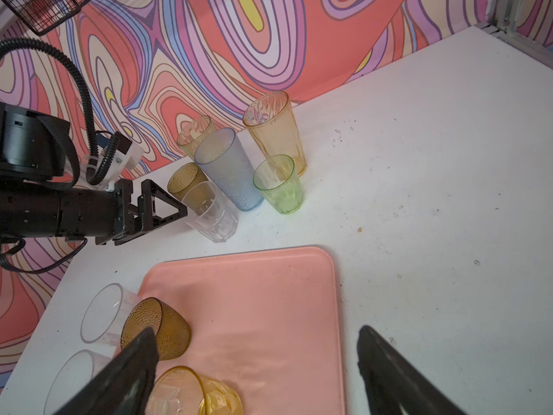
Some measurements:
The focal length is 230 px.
Going by the photo, to move the amber tumbler near (277, 121) to where the dimpled olive-brown tumbler near (152, 313) is, would you go right or left?
Left
In this photo, with respect to the pink tray near (256, 303), does the dimpled olive-brown tumbler near (152, 313) appear left or right?
Left
Which direction on screen, down or up, brings the dimpled olive-brown tumbler near (152, 313) to the amber tumbler near (277, 121)?
Up
Along the gripper's pointing axis, does a displacement of 310 millimetres bring the fingertips beyond the plane level with the pink tray near (256, 303)? Reply YES or NO.
YES
For reaching the pink tray near (256, 303), does the amber tumbler near (277, 121) go up or down in the picture?
Down
